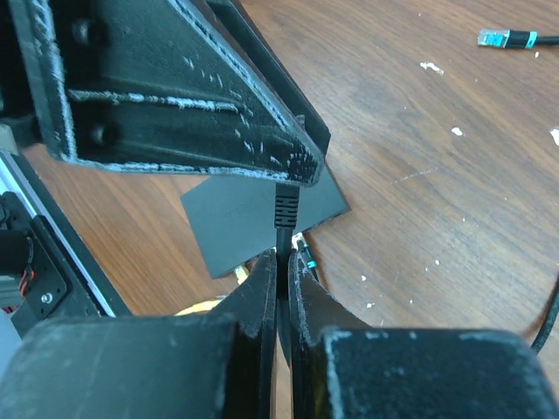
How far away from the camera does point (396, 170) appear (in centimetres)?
32.7

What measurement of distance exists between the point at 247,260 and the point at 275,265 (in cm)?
22.8

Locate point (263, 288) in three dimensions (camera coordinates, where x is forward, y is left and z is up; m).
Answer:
(0.099, 0.007, -0.021)

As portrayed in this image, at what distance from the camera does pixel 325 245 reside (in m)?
0.344

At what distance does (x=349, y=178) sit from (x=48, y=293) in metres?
0.421

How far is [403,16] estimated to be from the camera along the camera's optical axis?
339mm

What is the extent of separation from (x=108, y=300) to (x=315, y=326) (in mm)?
444

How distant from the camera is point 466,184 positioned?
305 mm

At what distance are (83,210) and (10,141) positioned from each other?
423mm

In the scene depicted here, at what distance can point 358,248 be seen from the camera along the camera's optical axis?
1.092ft

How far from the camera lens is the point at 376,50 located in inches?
13.59

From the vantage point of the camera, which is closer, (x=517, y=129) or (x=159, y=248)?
(x=517, y=129)

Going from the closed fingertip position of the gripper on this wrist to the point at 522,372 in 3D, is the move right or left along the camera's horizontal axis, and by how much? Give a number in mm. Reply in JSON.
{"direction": "right", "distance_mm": 23}

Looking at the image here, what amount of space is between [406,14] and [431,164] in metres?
0.155

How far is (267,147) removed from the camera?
0.374ft

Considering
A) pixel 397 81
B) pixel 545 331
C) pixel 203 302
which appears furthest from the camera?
pixel 203 302

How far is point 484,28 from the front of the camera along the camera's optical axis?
0.312 m

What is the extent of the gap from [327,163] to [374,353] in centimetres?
32.7

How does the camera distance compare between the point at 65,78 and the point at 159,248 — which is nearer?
the point at 65,78

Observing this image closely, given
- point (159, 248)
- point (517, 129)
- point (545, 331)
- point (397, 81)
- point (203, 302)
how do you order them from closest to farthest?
point (545, 331), point (517, 129), point (397, 81), point (203, 302), point (159, 248)

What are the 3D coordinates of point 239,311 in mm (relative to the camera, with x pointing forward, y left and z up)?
(83, 11, -23)

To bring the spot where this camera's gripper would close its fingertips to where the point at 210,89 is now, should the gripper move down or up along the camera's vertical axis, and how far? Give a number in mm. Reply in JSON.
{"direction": "up", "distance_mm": 56}

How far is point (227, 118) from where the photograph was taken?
0.109 meters

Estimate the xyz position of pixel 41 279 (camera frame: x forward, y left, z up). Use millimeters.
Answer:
(462, 333, -88)

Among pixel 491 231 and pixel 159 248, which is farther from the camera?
pixel 159 248

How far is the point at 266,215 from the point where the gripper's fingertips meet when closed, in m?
0.195

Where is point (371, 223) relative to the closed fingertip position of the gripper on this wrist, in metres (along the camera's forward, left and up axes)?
(0.181, -0.083, 0.010)
